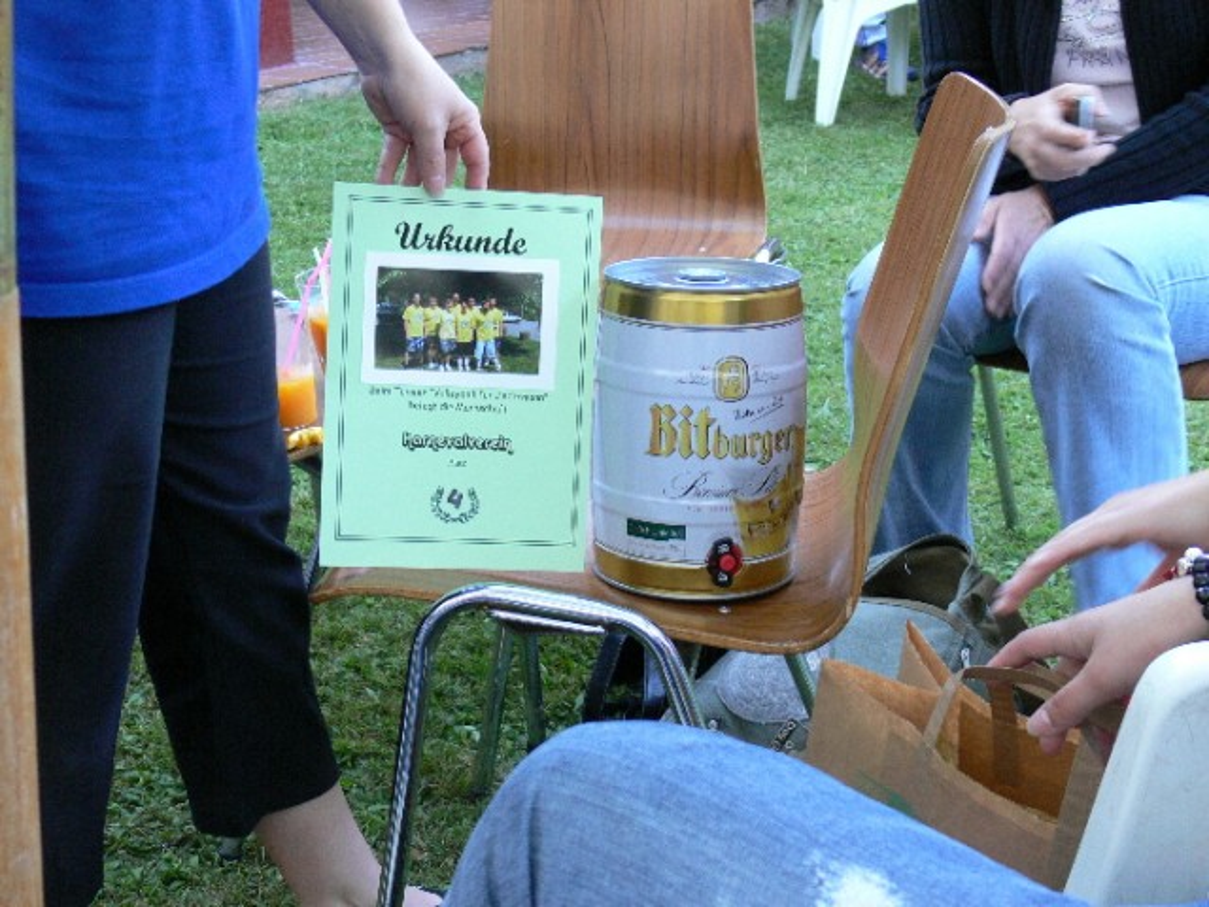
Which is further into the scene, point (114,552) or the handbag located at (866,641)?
the handbag located at (866,641)
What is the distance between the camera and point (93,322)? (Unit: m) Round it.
1.9 m
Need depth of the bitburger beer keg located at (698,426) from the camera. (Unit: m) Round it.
1.9 m
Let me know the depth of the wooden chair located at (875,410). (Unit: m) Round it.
1.9 m
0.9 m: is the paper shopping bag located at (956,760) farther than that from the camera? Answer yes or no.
yes
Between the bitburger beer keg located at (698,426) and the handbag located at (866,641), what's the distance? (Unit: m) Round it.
0.6 m
